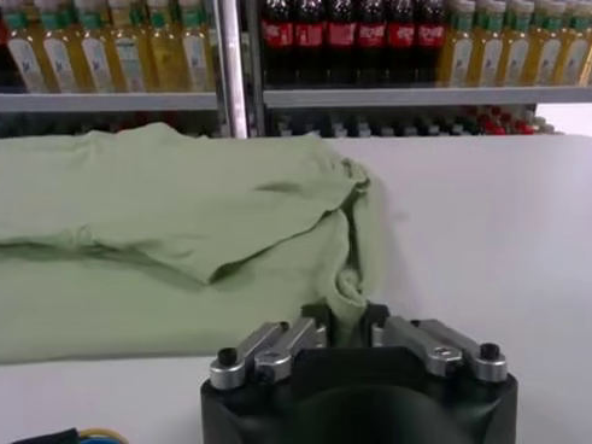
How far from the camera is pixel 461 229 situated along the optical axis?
0.315 m

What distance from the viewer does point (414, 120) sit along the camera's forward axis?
3.985 ft

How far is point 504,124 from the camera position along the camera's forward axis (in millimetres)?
1103

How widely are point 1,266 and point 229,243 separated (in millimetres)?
155

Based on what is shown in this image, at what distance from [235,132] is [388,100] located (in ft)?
1.242

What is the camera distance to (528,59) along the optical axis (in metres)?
0.945

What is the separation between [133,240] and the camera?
292 millimetres

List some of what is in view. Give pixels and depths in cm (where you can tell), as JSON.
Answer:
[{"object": "shirt", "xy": [127, 229], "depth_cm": 30.8}, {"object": "hem", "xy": [344, 302]}]

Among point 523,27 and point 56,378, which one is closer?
point 56,378

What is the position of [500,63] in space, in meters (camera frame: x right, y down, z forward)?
(0.509, -0.394, 0.948)

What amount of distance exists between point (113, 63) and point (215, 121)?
0.303 meters

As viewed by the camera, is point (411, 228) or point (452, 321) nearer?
point (452, 321)

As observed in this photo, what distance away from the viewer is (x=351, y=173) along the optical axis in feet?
1.256

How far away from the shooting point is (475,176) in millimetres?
393

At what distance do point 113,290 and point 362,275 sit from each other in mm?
161

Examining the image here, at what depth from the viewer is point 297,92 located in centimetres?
94.6

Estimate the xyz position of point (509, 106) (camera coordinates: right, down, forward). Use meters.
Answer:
(0.662, -0.358, 1.182)

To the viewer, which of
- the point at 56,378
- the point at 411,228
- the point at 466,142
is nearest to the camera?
the point at 56,378
